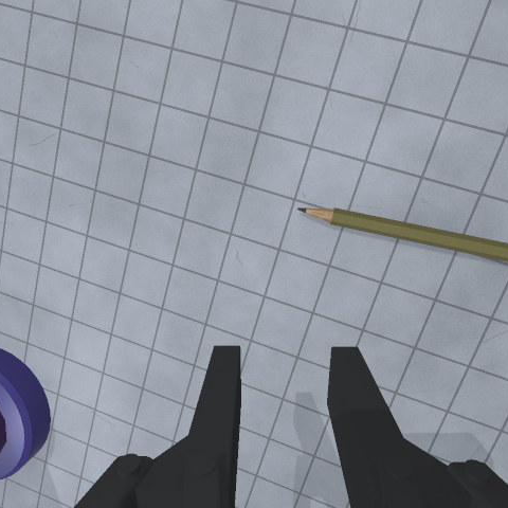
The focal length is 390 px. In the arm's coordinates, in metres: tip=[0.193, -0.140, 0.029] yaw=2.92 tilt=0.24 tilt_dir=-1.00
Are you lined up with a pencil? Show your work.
Pencil: pixel (453, 241)
Going straight down, the gripper lands at: (303, 295)
Gap right in the picture ≈ 0.069 m
Gap up in the picture ≈ 0.033 m
Picture right, in the arm's axes = (cos(yaw), sin(yaw)) = (cos(2.92), sin(2.92)) = (-0.976, 0.220)
Picture up, in the arm's axes = (-sin(yaw), cos(yaw)) = (-0.220, -0.976)
Move = gap right · picture right + gap up · picture up = 0.069 · (-0.976, 0.220) + 0.033 · (-0.220, -0.976) = (-0.075, -0.017) m
New position = tip + move = (0.193, -0.140) + (-0.075, -0.017) = (0.118, -0.157) m
Distance to move = √((-0.075)² + (-0.017)²) = 0.077 m
Lined up (within 0.02 m)? 0.077 ≥ 0.02, so no
